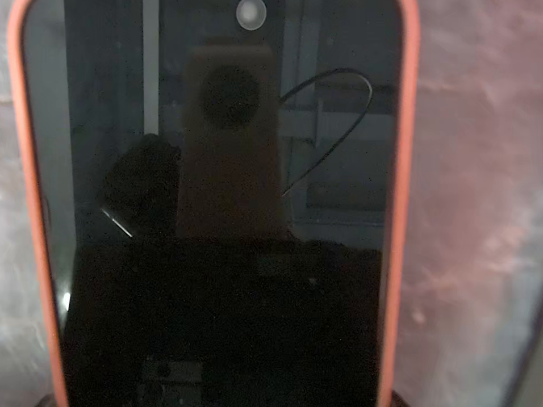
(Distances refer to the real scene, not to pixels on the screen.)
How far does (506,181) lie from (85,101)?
0.093 metres

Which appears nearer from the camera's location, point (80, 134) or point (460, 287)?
point (80, 134)

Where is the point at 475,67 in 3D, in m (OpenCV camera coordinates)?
(0.042, -0.027, 0.088)

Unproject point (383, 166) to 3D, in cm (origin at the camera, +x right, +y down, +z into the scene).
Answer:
(2.2, -0.7, 8.1)

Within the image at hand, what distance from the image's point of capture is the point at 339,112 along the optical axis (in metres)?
0.078

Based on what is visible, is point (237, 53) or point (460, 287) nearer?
point (237, 53)

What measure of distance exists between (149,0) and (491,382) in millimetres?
115

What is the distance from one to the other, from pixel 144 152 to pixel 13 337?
2.38 inches

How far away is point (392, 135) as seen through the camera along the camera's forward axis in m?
0.079

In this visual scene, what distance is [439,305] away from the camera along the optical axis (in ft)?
0.326

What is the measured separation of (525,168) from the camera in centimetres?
9.3

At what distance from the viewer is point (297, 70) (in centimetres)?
7.6

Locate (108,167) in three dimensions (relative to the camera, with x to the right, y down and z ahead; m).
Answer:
(-0.034, -0.007, 0.076)

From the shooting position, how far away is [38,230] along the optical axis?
0.249ft

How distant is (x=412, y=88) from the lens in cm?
7.8

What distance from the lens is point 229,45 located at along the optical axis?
0.074 metres

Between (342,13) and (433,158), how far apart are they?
3.7cm

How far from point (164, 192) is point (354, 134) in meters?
0.040

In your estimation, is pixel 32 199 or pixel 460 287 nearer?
pixel 32 199

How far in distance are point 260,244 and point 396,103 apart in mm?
37

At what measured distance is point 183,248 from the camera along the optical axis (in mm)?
81
